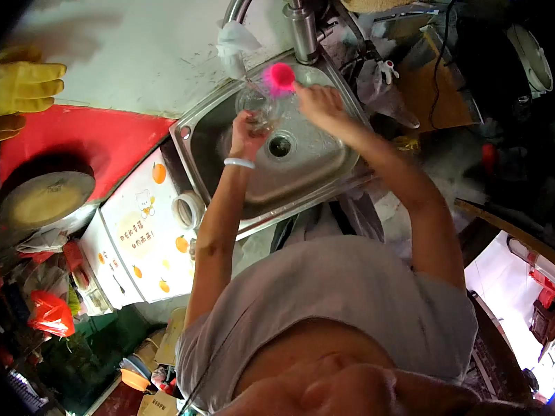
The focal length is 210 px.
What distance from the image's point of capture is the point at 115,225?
2.349 feet

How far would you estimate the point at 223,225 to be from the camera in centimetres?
37.7

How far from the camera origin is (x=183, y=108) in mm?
481

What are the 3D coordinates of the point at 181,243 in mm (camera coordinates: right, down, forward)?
(-314, 116, 640)

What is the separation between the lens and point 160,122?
1.607ft

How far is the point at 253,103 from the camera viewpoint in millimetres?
460

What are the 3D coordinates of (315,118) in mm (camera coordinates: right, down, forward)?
(63, -150, 331)

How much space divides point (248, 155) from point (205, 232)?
0.564 ft

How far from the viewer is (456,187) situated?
1.056 m

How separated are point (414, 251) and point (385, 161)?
14.0cm

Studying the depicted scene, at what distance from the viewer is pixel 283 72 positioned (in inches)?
14.15

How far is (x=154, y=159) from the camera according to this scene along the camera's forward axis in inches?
23.87

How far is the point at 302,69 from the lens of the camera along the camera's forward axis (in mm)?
500

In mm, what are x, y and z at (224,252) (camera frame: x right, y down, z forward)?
(-96, 80, 373)
